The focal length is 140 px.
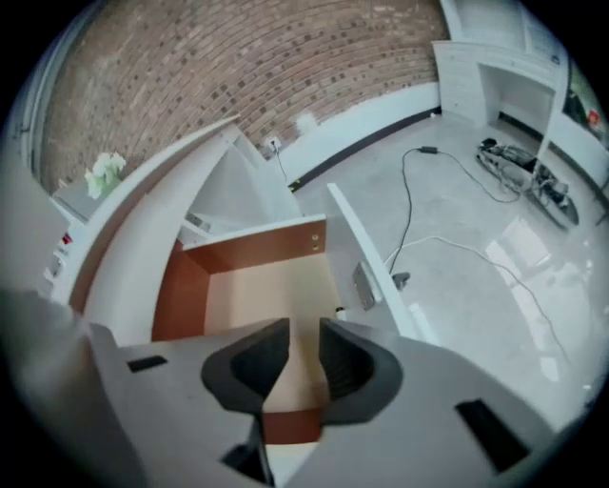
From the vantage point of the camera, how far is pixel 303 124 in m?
0.89

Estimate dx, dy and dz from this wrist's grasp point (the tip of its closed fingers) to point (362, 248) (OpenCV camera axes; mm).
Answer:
(57, -51, 18)

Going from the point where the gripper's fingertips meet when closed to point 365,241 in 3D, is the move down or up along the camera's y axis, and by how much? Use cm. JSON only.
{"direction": "up", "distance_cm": 5.7}

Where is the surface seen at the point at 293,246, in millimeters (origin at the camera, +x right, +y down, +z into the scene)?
(-23, 0, 262)

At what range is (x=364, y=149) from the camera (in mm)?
1051

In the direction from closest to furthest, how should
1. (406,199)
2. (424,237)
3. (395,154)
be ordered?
(424,237)
(406,199)
(395,154)

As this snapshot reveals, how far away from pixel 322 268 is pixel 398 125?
1.51 metres

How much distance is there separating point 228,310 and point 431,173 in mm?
1143

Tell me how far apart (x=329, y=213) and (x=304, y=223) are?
44 millimetres

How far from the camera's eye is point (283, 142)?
3.150 feet

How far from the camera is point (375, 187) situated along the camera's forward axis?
0.84 metres

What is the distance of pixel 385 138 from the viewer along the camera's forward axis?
38.72 inches

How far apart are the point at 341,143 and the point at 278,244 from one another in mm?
1194

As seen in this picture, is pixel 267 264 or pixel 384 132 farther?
pixel 384 132

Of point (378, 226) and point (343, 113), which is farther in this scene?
point (343, 113)

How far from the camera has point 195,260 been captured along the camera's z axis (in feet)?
0.79

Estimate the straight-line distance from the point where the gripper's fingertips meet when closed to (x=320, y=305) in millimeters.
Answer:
142

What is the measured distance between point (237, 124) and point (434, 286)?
58.14 inches

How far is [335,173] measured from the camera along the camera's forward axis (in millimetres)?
1095

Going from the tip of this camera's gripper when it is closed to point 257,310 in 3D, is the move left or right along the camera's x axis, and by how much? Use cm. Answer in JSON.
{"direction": "left", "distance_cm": 8.1}

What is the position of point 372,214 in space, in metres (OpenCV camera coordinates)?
(0.382, -0.180, 0.774)

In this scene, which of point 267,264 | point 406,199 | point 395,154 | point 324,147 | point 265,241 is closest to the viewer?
point 265,241

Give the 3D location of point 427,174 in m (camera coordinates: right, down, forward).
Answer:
(0.739, -0.434, 0.665)

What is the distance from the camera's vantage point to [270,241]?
0.24 metres

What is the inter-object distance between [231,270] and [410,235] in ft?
2.46

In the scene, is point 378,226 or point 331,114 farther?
point 331,114

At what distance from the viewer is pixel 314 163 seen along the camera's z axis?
1.11 m
